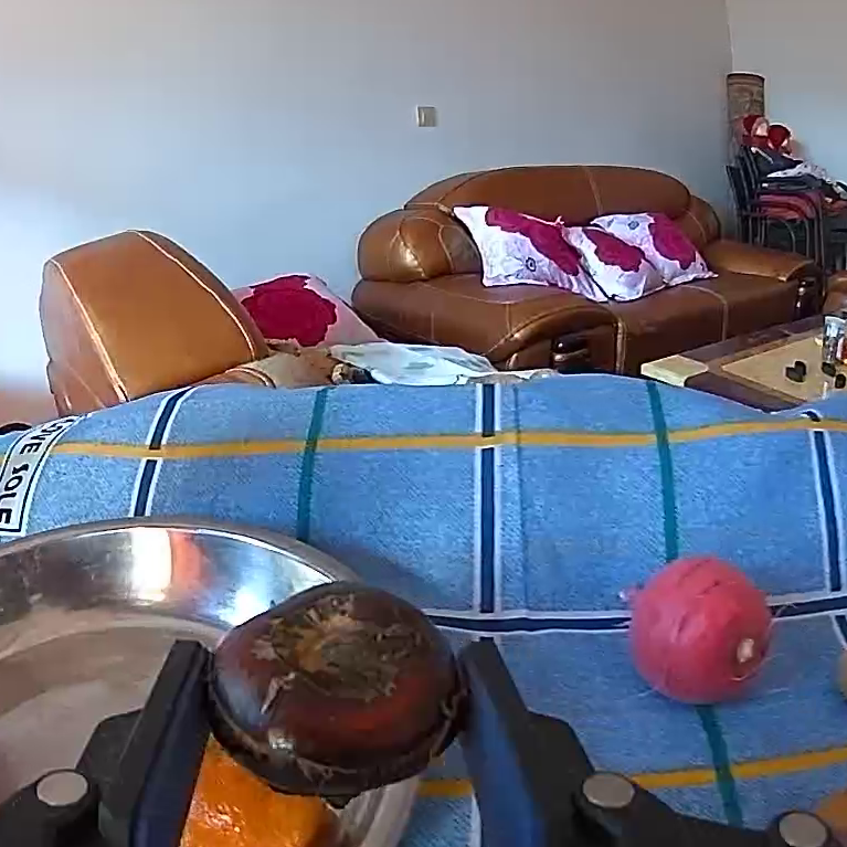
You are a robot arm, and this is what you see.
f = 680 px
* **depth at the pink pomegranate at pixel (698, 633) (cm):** 18.8
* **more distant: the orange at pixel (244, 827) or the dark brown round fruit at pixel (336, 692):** orange
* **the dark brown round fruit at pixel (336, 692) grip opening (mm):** 39
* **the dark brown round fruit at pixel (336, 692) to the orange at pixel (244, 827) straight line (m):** 0.088
